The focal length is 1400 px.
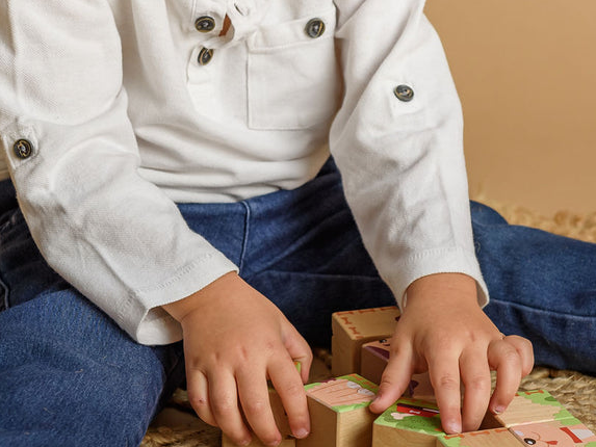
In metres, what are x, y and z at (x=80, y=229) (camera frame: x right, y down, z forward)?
(-0.17, 0.00, 1.07)

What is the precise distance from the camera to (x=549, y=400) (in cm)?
103

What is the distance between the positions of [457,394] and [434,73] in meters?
0.34

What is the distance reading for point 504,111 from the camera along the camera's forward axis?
193 cm

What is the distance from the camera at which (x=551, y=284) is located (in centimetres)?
121

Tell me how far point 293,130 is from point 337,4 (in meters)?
0.12

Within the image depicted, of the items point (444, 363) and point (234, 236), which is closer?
point (444, 363)

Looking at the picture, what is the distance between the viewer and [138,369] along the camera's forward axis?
104 centimetres

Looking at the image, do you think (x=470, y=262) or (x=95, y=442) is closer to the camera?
(x=95, y=442)

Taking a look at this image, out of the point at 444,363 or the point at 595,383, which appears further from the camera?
the point at 595,383

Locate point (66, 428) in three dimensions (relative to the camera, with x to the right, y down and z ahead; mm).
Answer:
(-153, 135, 923)

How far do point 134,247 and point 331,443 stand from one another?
0.68 ft

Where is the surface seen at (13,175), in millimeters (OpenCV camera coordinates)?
(-221, -38, 1087)

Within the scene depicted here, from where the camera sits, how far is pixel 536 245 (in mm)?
1251

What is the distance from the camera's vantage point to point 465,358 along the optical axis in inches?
39.3

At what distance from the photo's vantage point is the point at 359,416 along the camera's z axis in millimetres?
1014

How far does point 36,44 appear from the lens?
1082mm

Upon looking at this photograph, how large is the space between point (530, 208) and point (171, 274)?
75 cm

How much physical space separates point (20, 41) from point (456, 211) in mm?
375

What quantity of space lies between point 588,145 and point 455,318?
2.94 ft

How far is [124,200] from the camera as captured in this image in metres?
1.07
